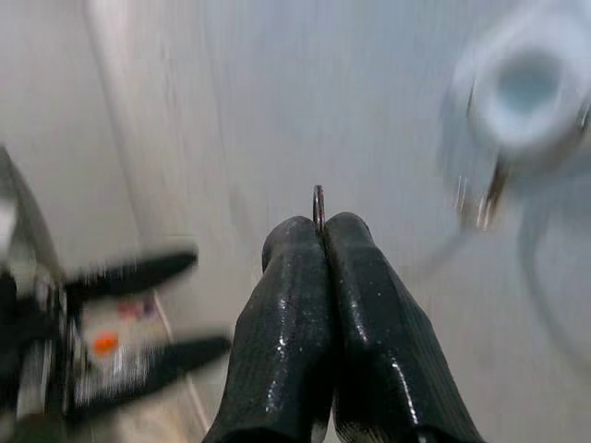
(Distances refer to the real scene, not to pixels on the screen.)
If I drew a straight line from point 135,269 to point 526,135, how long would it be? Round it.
approximately 21 centimeters
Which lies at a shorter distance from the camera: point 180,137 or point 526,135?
point 526,135
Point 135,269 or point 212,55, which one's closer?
point 135,269
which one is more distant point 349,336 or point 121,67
point 121,67
